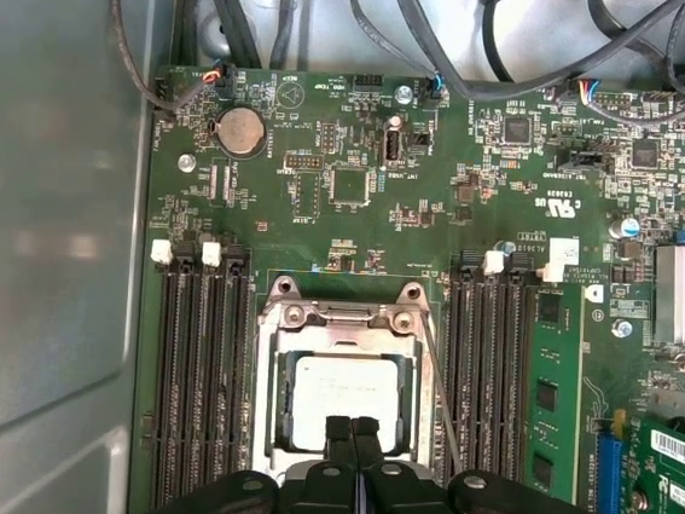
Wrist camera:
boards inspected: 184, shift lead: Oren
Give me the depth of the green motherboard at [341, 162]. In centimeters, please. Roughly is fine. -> 21 cm.
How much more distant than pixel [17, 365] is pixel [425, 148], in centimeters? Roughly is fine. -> 8 cm.
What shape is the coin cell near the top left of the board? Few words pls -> Round, a flat disc
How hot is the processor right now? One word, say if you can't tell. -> Unknown
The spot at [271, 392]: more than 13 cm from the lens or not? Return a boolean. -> True
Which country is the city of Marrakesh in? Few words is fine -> Morocco, in North Africa
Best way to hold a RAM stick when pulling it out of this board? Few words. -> By its edges, avoiding the contacts
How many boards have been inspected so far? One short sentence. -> 184 boards have been inspected.
